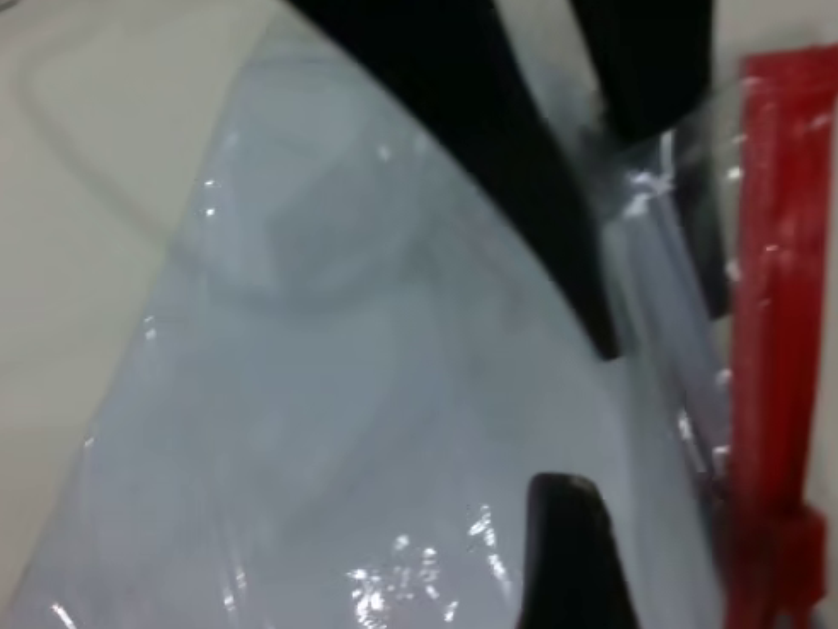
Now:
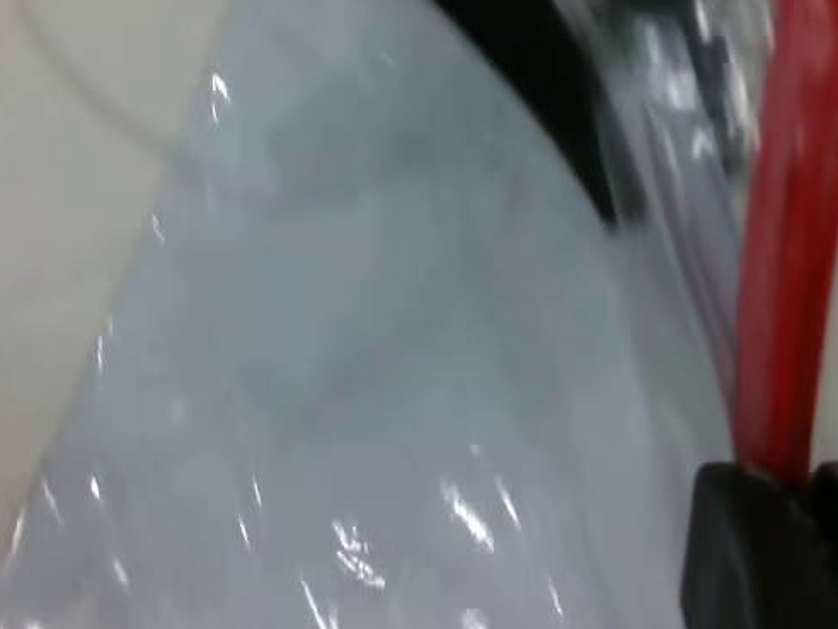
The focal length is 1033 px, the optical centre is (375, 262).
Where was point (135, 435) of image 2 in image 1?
[126, 535]
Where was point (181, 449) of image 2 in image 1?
[174, 549]
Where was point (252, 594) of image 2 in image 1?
out of view
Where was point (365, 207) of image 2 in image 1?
[363, 304]
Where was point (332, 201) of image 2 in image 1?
[331, 298]
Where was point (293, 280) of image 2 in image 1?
[291, 377]
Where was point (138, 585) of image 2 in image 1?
out of view
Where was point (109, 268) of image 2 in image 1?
[104, 362]
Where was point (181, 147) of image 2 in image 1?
[179, 241]
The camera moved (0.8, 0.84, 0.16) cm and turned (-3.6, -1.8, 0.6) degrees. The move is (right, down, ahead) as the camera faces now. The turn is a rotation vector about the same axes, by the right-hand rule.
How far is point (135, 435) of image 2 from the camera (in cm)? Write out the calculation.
In image 1: (126, 535)
Lens distortion: small
With the camera's turn undone = (126, 535) rotated by (3.6, 1.8, -0.6) degrees = (166, 467)
Parallax in y = 467 - 435 = 32 px
Pixels from centre = 467 - 262 = 205 px
Depth = (focal length * move down - pixels from centre * move ahead) / parallax = (1033 * 0.84 - 205 * 0.16) / 32 = (867.72 - 32.8) / 32 = 834.92 / 32 = 26.1 cm
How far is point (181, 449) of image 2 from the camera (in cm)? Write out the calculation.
In image 1: (174, 549)
Lens distortion: small
With the camera's turn undone = (174, 549) rotated by (3.6, 1.8, -0.6) degrees = (213, 481)
Parallax in x = 213 - 181 = 32 px
Pixels from centre = 213 - 375 = -162 px
Depth = (focal length * move right - pixels from centre * move ahead) / parallax = (1033 * 0.8 - (-162) * 0.16) / 32 = (826.4 - (-25.92)) / 32 = 852.32 / 32 = 26.6 cm
